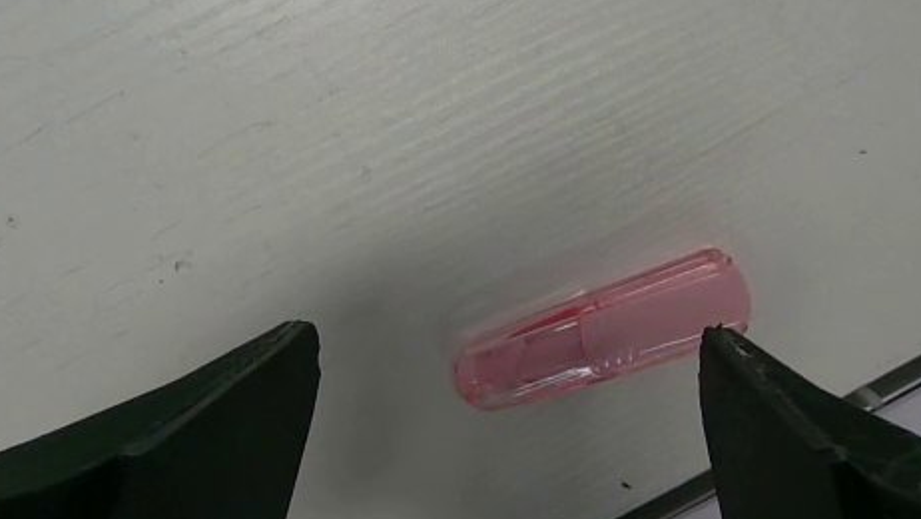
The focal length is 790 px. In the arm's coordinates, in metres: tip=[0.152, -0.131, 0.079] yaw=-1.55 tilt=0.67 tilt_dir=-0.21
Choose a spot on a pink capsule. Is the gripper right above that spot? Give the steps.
Pink capsule: at (638, 324)
Going straight down, the gripper lands at: (470, 255)
Error right in the picture ≈ 0.045 m
Error up in the picture ≈ -0.019 m
Picture right, in the arm's axes = (cos(yaw), sin(yaw)) = (cos(-1.55), sin(-1.55)) = (0.021, -1.000)
Picture up, in the arm's axes = (-sin(yaw), cos(yaw)) = (1.000, 0.021)
Move = error right × picture right + error up × picture up = 0.045 × (0.021, -1.000) + (-0.019) × (1.000, 0.021) = (-0.018, -0.045) m
Goal = tip + move = (0.152, -0.131) + (-0.018, -0.045) = (0.134, -0.176) m
Length of the move = √((-0.018)² + (-0.045)²) = 0.048 m
Lined up (within 0.02 m)? 0.048 ≥ 0.02, so no
